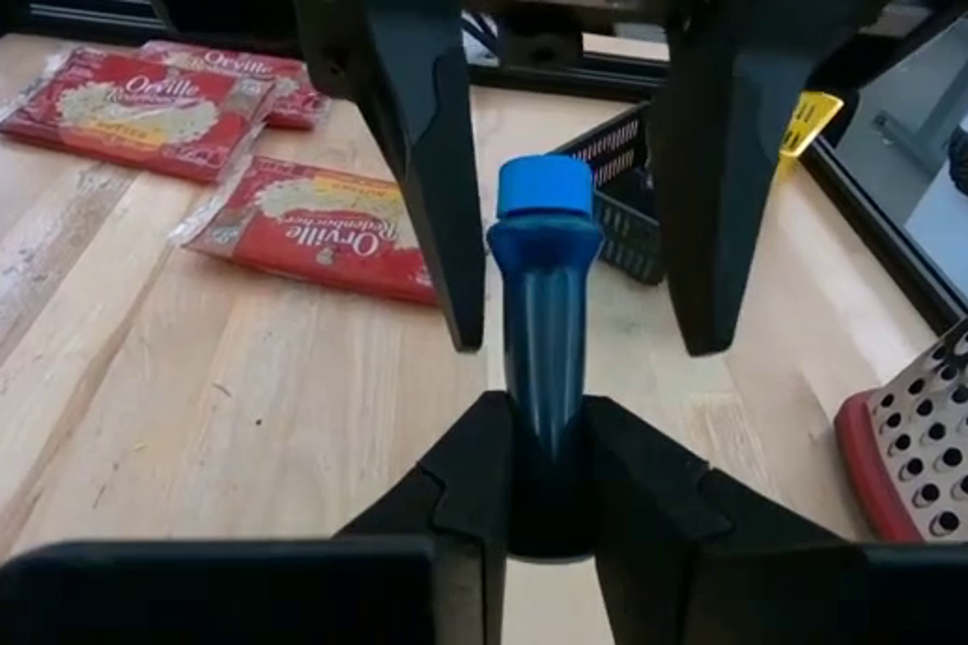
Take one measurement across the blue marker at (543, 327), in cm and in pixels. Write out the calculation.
Physical size ≈ 6.2 cm
Endpoints: (543, 156), (543, 558)
Apparent size = 558 - 156 = 402 px
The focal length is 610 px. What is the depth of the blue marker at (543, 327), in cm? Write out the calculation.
Depth = focal length * physical size / apparent size = 610 * 6.2 / 402 = 9.4 cm
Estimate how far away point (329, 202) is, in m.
0.374
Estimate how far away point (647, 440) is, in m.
0.082
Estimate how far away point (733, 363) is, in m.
0.344
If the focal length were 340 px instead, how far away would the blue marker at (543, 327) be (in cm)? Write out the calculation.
Depth = focal length * physical size / apparent size = 340 * 6.2 / 402 = 5.2 cm
